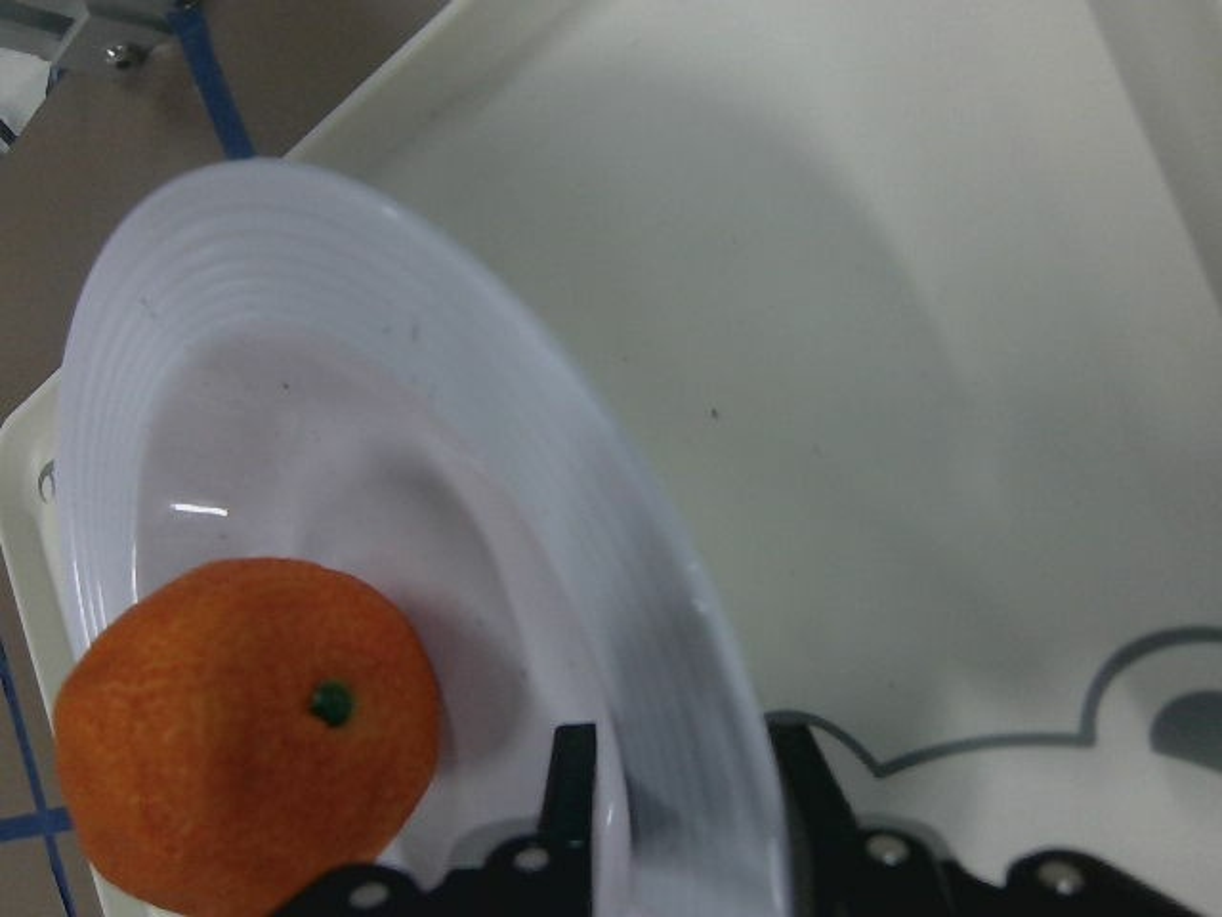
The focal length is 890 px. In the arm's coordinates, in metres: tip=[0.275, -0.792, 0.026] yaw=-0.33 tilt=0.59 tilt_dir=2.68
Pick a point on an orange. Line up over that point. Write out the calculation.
Orange: at (249, 721)
Where the gripper would land: (680, 778)
Offset right in the image ≈ -0.051 m
Offset up in the image ≈ 0.016 m
Image right, in the arm's axes = (cos(yaw), sin(yaw)) = (cos(-0.33), sin(-0.33)) = (0.946, -0.324)
Image up, in the arm's axes = (-sin(yaw), cos(yaw)) = (0.324, 0.946)
Move = offset right · image right + offset up · image up = -0.051 · (0.946, -0.324) + 0.016 · (0.324, 0.946) = (-0.043, 0.032) m
Goal = tip + move = (0.275, -0.792) + (-0.043, 0.032) = (0.232, -0.760) m
Length of the move = √((-0.043)² + 0.032²) = 0.054 m
Lined up before moving (within 0.02 m)? 0.054 ≥ 0.02, so no
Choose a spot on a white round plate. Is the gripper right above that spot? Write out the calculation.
White round plate: at (302, 381)
Where the gripper would land: (680, 778)
Offset right in the image ≈ -0.059 m
Offset up in the image ≈ 0.073 m
Image right, in the arm's axes = (cos(yaw), sin(yaw)) = (cos(-0.33), sin(-0.33)) = (0.946, -0.324)
Image up, in the arm's axes = (-sin(yaw), cos(yaw)) = (0.324, 0.946)
Move = offset right · image right + offset up · image up = -0.059 · (0.946, -0.324) + 0.073 · (0.324, 0.946) = (-0.032, 0.088) m
Goal = tip + move = (0.275, -0.792) + (-0.032, 0.088) = (0.243, -0.704) m
Length of the move = √((-0.032)² + 0.088²) = 0.094 m
Lined up (within 0.02 m)? 0.094 ≥ 0.02, so no
